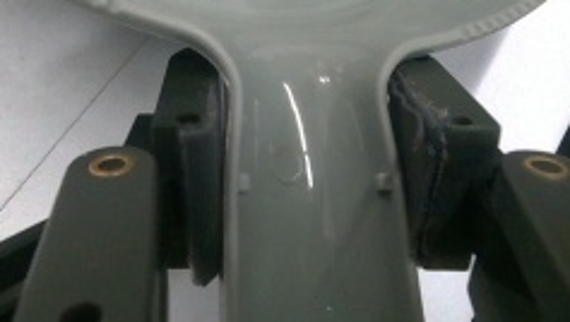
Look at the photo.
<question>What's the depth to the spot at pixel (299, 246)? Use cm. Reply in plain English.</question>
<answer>In camera coordinates, the spot at pixel (299, 246) has a depth of 8.5 centimeters.</answer>
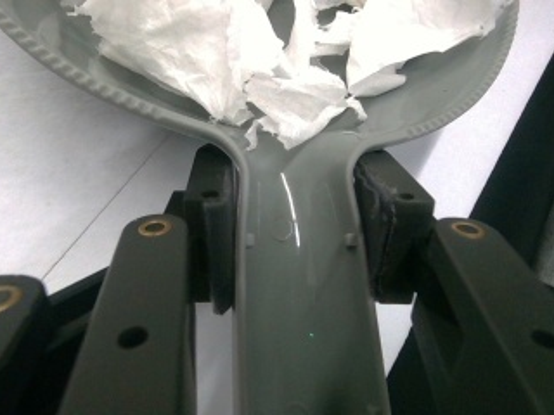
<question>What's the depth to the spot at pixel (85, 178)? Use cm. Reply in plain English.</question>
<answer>In camera coordinates, the spot at pixel (85, 178) has a depth of 11.0 centimeters.</answer>
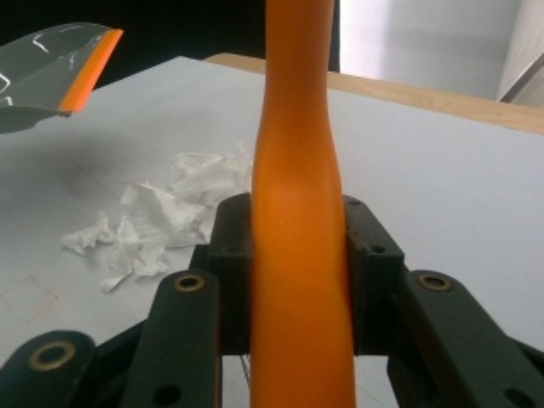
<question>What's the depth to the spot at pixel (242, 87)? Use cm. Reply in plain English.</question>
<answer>In camera coordinates, the spot at pixel (242, 87) has a depth of 52.0 centimeters.</answer>
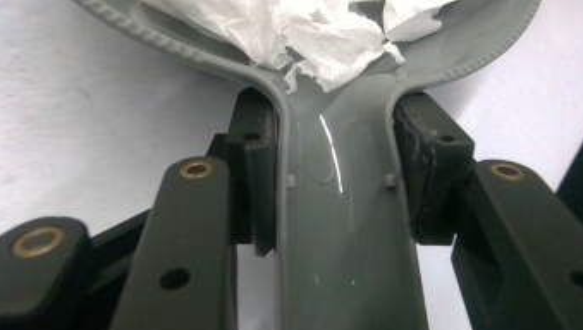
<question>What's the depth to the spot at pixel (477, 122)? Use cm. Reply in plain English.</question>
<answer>In camera coordinates, the spot at pixel (477, 122) has a depth of 15.5 centimeters.</answer>
